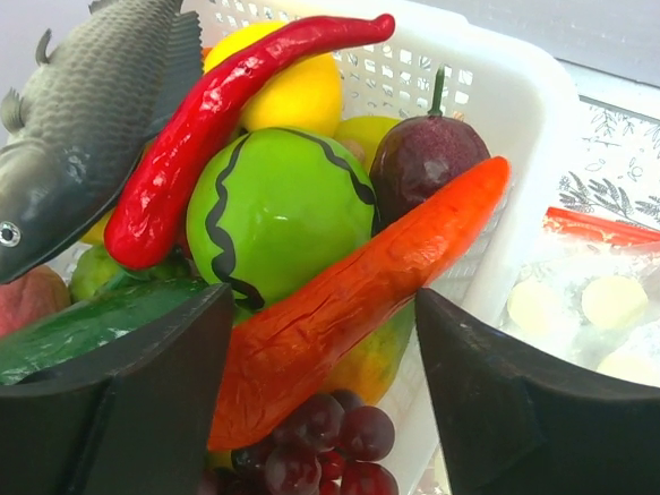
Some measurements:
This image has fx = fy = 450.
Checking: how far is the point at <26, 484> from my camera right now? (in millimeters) That's 54 mm.
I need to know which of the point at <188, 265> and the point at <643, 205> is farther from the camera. Farther: the point at <643, 205>
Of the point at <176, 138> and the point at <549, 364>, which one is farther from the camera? The point at <176, 138> is deeper.
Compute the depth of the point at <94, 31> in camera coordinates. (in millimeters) The camera is 200 mm from the point at <94, 31>.
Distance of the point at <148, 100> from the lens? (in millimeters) Estimated at 200 mm.
